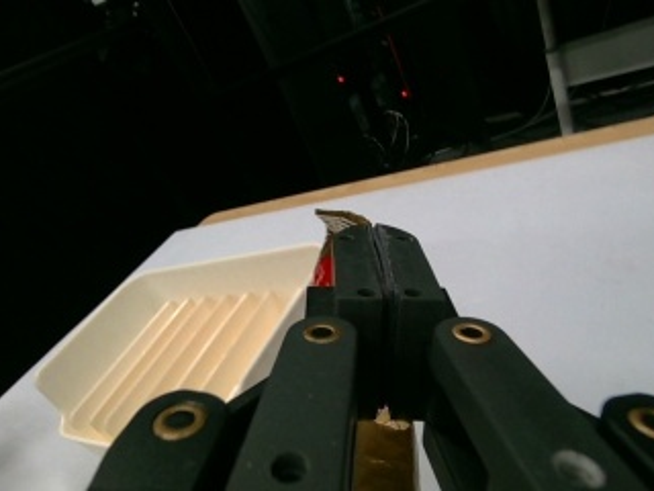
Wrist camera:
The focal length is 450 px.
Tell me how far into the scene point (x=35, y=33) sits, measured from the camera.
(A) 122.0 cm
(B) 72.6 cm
A
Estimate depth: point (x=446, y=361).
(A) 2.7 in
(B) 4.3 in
A
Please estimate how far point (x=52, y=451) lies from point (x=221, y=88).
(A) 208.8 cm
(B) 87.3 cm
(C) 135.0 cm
C
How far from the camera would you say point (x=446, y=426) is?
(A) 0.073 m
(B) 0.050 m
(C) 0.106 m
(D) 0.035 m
A
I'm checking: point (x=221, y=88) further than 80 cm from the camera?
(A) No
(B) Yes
B
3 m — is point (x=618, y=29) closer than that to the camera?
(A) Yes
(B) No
A
